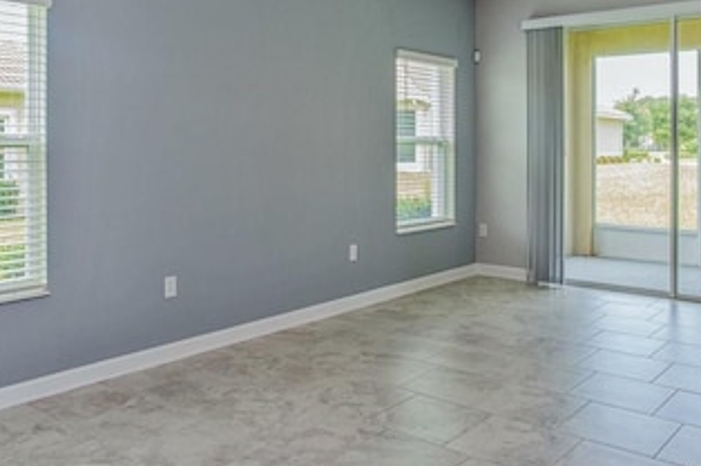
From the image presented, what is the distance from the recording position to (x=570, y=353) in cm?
443

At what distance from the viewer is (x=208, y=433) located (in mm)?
3323

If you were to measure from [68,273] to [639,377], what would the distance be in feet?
10.1

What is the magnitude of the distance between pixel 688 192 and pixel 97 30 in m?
5.80

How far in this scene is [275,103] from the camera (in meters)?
4.89

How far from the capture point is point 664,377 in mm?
3982

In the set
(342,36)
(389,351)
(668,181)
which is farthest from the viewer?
(668,181)

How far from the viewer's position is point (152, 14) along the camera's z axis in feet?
13.4

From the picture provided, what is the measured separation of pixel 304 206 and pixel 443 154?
185 cm

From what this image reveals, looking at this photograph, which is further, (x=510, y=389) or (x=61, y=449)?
(x=510, y=389)

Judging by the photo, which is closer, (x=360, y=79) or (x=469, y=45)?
(x=360, y=79)

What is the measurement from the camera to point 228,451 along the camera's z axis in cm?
314

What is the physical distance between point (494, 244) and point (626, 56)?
2368mm

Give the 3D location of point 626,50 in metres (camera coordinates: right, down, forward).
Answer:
(2.81, -1.86, 7.12)

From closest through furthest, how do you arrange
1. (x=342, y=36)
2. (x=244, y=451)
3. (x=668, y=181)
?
1. (x=244, y=451)
2. (x=342, y=36)
3. (x=668, y=181)

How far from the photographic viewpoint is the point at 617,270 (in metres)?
7.06

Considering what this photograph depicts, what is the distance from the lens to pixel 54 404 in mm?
3705

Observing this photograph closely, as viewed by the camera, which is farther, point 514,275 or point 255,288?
point 514,275

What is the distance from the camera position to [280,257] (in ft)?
16.6

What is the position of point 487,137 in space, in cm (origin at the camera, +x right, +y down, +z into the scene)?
(131, -92, 677)

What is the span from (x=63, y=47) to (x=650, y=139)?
5.43 meters

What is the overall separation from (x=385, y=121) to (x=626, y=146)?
9.40ft

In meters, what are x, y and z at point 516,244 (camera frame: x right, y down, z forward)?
(1.54, 0.09, 6.70)
